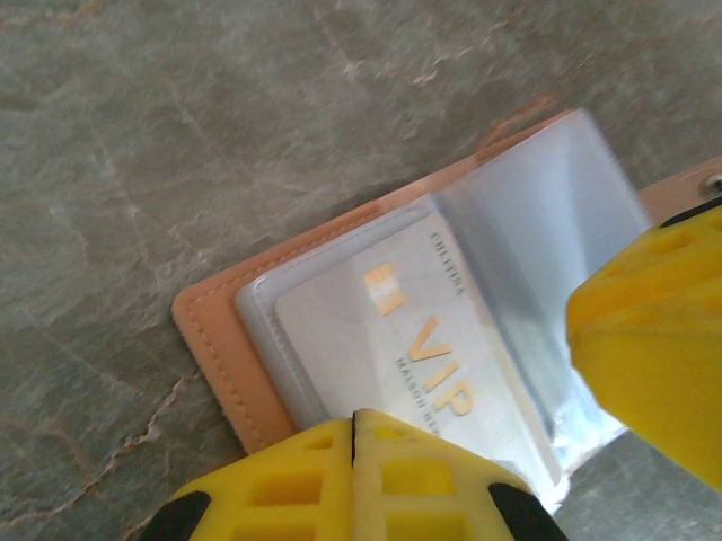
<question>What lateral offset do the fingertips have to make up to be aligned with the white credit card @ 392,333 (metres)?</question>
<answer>right 0.007</answer>
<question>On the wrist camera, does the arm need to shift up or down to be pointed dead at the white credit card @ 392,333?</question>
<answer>up</answer>
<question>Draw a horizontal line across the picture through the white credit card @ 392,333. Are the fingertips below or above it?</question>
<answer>below</answer>
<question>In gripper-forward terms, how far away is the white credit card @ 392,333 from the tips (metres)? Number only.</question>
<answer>0.019</answer>
